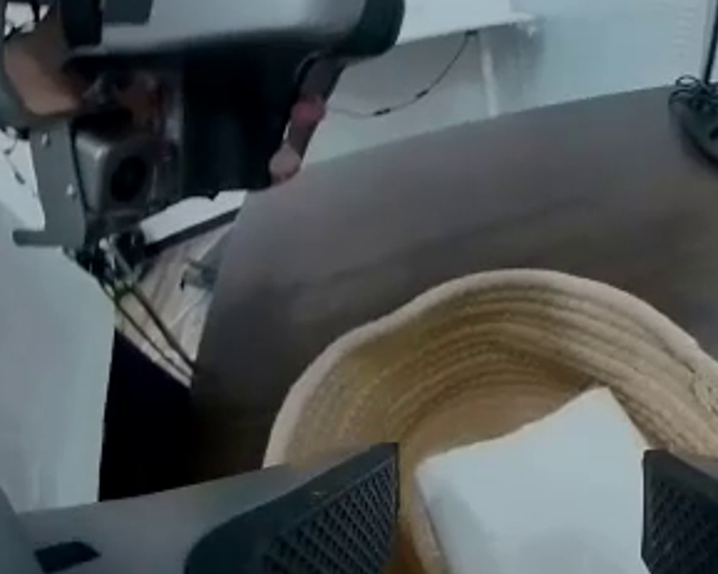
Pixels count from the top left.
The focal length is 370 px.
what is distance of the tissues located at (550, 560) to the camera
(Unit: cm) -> About 9.5 cm.
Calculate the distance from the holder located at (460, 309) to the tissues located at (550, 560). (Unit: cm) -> About 10.5 cm.
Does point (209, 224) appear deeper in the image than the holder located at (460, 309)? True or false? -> True.
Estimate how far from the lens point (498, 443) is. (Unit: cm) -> About 13.0 cm.
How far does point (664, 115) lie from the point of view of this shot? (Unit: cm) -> About 36.7 cm.
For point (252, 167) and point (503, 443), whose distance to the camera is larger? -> Point (252, 167).
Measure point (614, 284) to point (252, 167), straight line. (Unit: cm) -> About 23.8 cm.
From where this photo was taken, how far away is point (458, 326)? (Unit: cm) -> About 16.8 cm.
